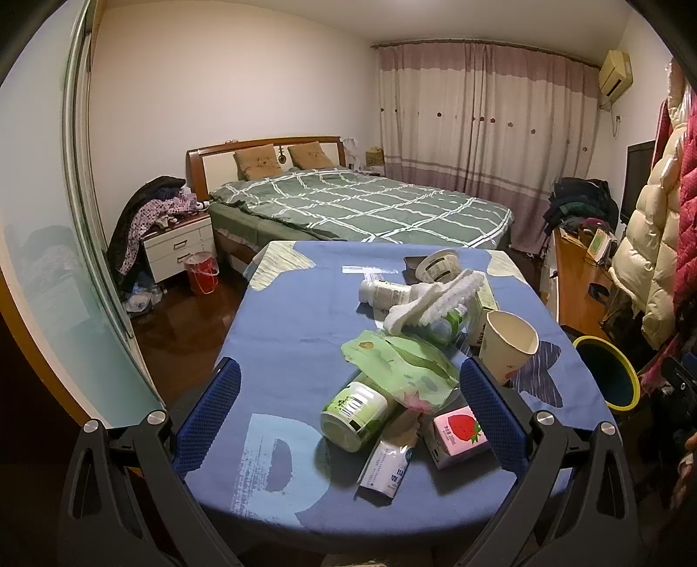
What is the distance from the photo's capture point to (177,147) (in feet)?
5.652

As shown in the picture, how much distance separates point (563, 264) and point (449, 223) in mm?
722

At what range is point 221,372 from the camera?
9.3 cm

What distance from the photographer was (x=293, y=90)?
2281mm

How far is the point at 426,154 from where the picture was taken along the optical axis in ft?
9.866

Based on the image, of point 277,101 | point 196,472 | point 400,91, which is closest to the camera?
point 196,472

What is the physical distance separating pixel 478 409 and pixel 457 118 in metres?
3.461

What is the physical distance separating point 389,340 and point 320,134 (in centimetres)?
314.8

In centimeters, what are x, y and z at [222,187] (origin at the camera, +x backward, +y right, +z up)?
(-203.4, -106.9, 86.4)

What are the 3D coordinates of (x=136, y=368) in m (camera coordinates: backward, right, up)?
(-0.804, -0.849, -0.329)

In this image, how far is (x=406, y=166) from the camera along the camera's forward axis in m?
3.250

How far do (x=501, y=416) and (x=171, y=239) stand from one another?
209.6cm

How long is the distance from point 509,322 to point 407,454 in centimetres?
21.2

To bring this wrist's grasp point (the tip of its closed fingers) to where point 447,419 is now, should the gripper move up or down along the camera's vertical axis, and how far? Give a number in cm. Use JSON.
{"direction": "down", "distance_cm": 9.8}

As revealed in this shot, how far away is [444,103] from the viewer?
2.550 metres

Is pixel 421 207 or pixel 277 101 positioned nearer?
pixel 421 207

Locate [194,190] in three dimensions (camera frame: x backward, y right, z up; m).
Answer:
(-1.958, -1.318, 0.843)

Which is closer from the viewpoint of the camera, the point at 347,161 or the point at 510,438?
the point at 510,438

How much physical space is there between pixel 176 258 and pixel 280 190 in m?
0.996

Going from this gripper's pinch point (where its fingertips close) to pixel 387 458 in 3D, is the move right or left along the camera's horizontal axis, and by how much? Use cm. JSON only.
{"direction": "right", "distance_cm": 4.1}

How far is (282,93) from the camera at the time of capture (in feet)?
7.274

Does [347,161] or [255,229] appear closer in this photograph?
[255,229]

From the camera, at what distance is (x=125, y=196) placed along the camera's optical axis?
152.9cm

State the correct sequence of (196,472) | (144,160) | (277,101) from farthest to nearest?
(277,101)
(144,160)
(196,472)

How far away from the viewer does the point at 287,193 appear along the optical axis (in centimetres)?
202.2

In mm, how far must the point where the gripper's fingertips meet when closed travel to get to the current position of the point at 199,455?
83

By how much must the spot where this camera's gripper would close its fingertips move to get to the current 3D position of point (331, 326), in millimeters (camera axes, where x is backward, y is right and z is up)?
(-286, -22, -26)
